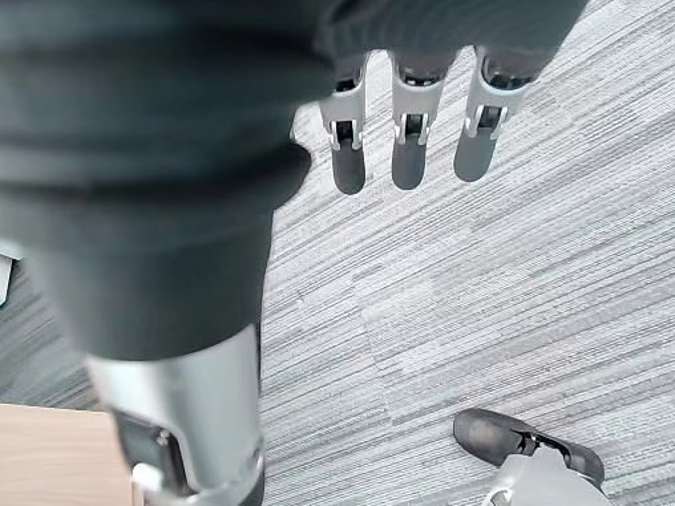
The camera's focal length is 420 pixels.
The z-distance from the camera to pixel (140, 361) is 6 cm.
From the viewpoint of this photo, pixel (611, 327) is 54 cm away.
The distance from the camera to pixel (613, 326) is 54 cm.
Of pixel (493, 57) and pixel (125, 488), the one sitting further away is pixel (125, 488).
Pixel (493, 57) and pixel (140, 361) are 12 cm apart.
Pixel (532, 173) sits 67 cm from the camera.
